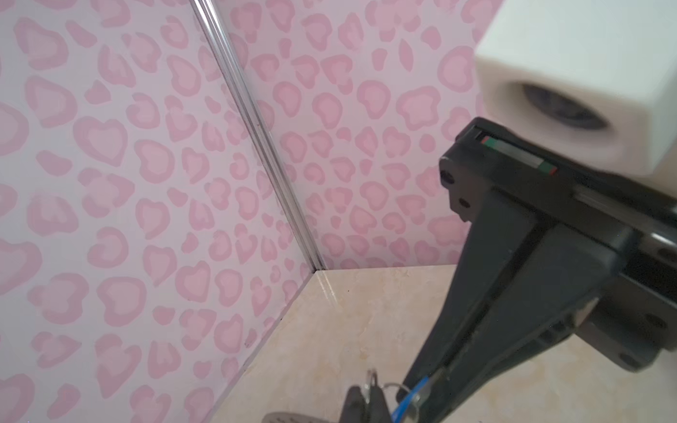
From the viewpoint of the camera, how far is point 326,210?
0.842 metres

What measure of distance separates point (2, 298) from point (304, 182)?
21.38 inches

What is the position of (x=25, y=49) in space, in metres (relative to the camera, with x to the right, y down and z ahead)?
(-0.419, -0.205, 0.475)

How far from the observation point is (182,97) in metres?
0.656

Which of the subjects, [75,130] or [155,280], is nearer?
[75,130]

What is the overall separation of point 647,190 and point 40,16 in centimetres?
69.6

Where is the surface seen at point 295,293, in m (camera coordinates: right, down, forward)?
(-0.109, 0.199, 0.849)

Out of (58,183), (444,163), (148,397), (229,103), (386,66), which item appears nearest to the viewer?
(444,163)

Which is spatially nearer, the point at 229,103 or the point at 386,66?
the point at 386,66

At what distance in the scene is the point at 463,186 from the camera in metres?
0.133

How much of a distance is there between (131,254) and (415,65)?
22.66 inches

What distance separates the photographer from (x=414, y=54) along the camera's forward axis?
59.3 cm

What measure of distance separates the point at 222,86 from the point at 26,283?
474 mm

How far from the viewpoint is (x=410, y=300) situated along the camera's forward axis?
635mm

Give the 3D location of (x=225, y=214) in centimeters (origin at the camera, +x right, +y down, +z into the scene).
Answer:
(-23.5, 0.7, 70.6)

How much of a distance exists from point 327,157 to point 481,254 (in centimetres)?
67.4

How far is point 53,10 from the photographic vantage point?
0.506 m

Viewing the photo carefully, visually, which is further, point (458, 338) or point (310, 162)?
point (310, 162)

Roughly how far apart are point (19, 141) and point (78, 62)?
14.2 cm

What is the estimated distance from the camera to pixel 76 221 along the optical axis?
0.497 meters

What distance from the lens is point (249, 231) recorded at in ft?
2.466

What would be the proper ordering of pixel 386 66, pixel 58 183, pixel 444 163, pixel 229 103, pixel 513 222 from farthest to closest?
pixel 229 103, pixel 386 66, pixel 58 183, pixel 444 163, pixel 513 222

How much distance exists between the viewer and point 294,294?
2.762 feet
